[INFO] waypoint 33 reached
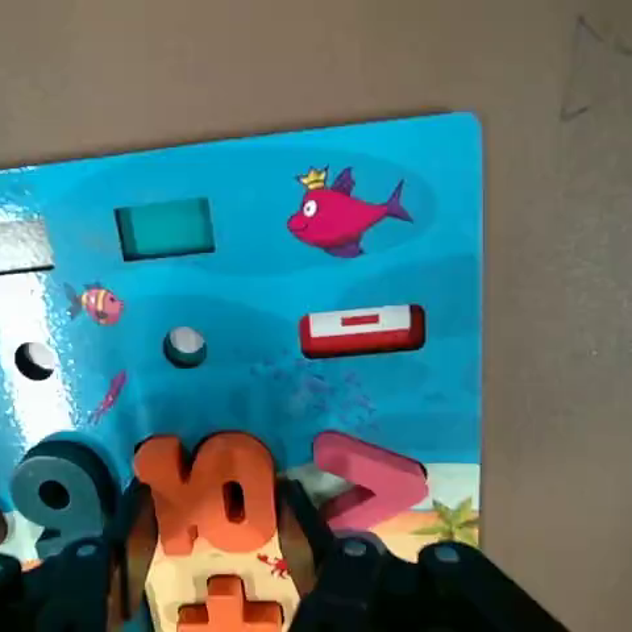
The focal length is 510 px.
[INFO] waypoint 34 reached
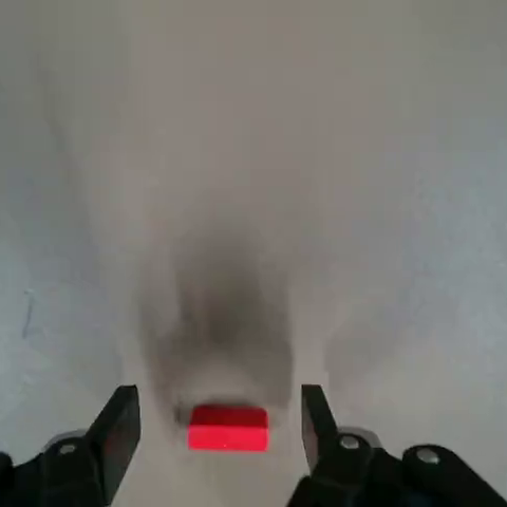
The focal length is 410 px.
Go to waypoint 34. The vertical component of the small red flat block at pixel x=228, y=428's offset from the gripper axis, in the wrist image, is 0.013 meters down.
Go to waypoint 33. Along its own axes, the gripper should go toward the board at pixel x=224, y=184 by 0.001 meters right and 0.091 meters up.
